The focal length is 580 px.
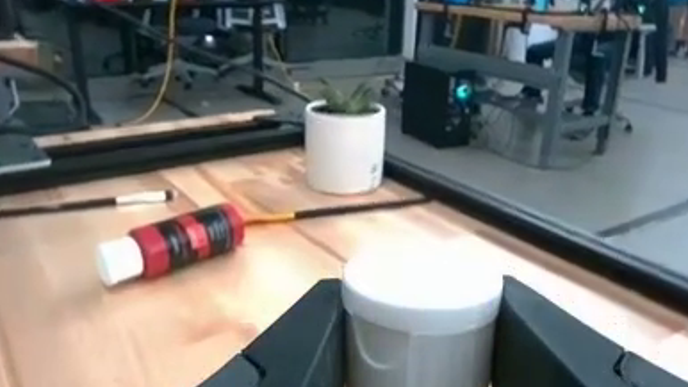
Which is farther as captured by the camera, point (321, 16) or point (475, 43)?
point (321, 16)

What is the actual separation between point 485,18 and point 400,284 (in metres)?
3.793

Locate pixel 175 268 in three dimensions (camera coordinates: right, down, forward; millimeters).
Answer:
(-114, 51, 397)

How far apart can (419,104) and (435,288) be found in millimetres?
3684

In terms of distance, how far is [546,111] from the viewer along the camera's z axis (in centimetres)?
337.3

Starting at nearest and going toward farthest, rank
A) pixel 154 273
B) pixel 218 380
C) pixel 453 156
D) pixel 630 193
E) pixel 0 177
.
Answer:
1. pixel 218 380
2. pixel 154 273
3. pixel 0 177
4. pixel 630 193
5. pixel 453 156

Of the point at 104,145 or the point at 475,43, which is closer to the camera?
the point at 104,145

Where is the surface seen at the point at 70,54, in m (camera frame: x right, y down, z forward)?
(-2.046, -1.040, 4.460)

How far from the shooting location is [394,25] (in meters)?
5.806

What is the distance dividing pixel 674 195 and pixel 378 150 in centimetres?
295.5

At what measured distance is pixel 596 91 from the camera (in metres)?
3.702

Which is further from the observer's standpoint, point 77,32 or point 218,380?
point 77,32

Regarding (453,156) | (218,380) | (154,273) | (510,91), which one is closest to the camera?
(218,380)

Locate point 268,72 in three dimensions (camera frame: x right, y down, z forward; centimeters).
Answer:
(-65.3, -105.5, 513.1)

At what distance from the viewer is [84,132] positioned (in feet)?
2.309

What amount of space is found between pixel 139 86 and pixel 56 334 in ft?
15.521

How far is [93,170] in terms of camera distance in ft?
1.843

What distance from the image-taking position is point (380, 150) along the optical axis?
552 mm

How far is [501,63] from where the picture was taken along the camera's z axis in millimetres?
3454

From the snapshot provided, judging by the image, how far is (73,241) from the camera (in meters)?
0.441

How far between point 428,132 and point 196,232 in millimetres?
3368

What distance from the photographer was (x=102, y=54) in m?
4.743

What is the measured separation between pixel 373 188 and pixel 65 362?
1.041 feet
